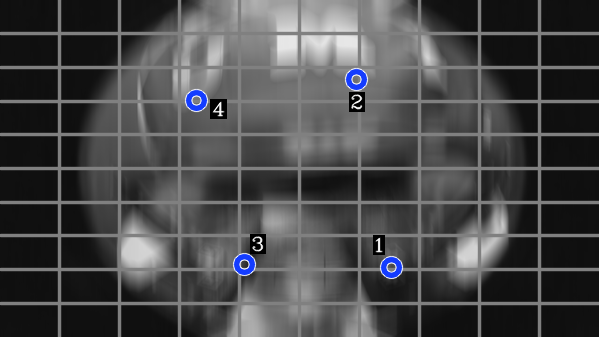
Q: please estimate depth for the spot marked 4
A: 38.3cm
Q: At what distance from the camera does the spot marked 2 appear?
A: 37.8cm
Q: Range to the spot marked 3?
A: 8.6cm
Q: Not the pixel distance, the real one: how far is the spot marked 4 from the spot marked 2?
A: 54.7cm
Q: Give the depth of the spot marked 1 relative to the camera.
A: 6.3cm
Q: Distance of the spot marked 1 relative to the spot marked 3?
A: 10.1cm
